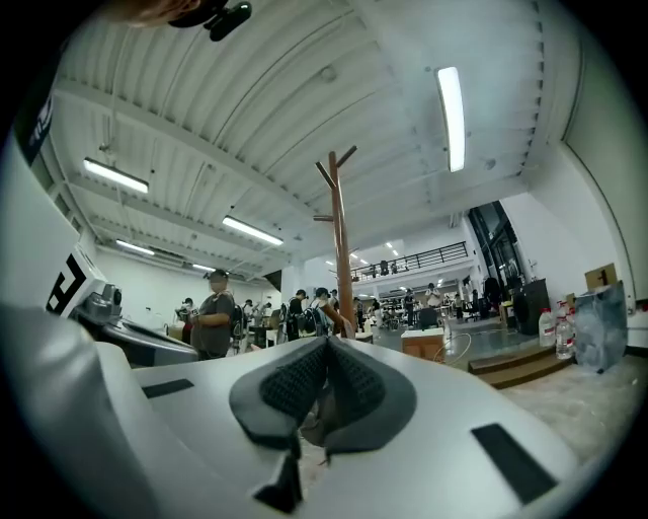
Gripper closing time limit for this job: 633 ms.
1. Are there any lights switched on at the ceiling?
Yes, several ceiling lights are on.
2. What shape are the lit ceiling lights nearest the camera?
They are long, narrow rectangles.
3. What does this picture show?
A wide fisheye view of a large, busy indoor workspace with a white ceiling, a brown wooden post with branching arms, several people, and pale equipment with dark parts in the foreground.
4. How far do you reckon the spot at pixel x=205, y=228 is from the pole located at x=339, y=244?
Roughly 12.9 feet
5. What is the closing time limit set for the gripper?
633 ms
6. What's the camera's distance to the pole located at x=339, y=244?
Roughly 1.3 feet
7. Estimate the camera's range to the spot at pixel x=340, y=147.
Roughly 5.6 feet
